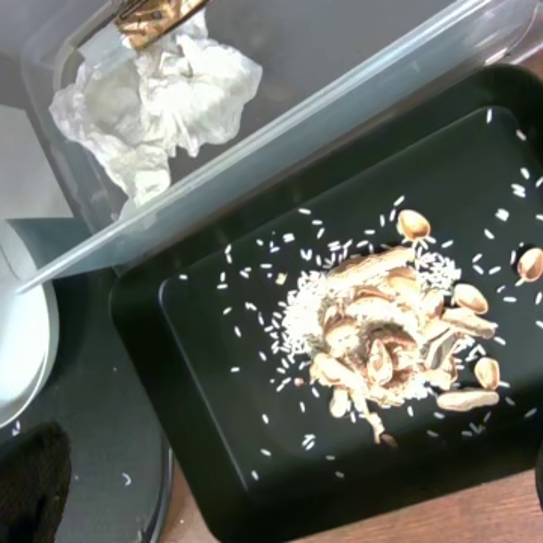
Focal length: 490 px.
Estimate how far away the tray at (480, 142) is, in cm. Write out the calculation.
True size ≈ 20.1 cm
Edges: (307, 167), (467, 486)
Apparent size = √((467 - 307)² + (486 - 167)²) = 357 px
Distance from the camera = focal length · true size / apparent size = 490 · 20.1 / 357 = 27.6 cm
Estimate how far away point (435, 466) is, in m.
0.29
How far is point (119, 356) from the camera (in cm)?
35.4
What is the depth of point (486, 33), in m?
0.22
